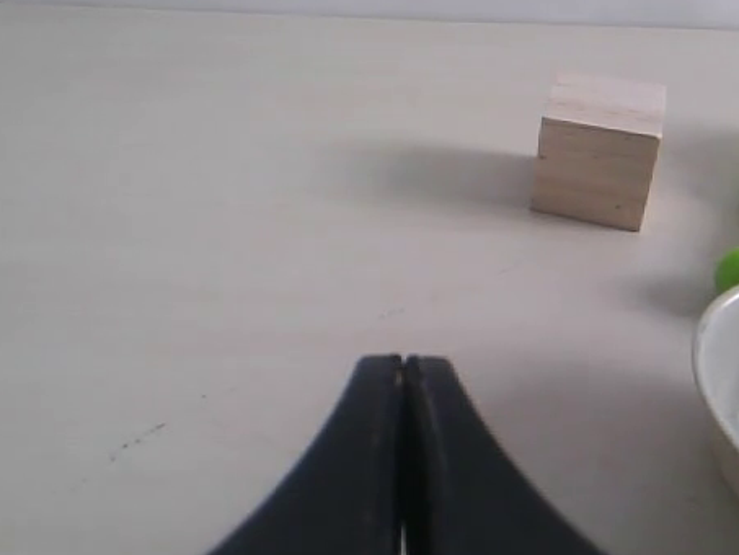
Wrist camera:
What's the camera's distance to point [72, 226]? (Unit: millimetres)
roughly 444 millimetres
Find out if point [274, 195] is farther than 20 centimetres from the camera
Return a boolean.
true
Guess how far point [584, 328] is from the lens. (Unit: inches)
roughly 14.7 inches
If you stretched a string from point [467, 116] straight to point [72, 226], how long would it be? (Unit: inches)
roughly 10.0 inches
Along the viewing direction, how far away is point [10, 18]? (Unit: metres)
roughly 0.659 metres
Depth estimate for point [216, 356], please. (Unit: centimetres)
roughly 36.8 centimetres
